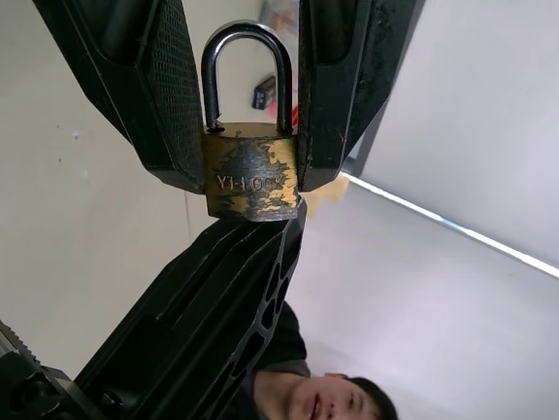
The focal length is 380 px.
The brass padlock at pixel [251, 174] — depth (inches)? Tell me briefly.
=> Somewhere near 3.7 inches.
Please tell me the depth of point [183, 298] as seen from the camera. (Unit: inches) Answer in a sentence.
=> The depth is 3.8 inches.
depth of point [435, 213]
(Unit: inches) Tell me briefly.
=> Approximately 38.5 inches.
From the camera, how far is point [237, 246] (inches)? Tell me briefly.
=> Roughly 4.1 inches from the viewpoint.
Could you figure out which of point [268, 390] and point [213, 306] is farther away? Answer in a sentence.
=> Point [268, 390] is more distant.
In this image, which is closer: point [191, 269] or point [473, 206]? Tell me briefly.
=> Point [191, 269].
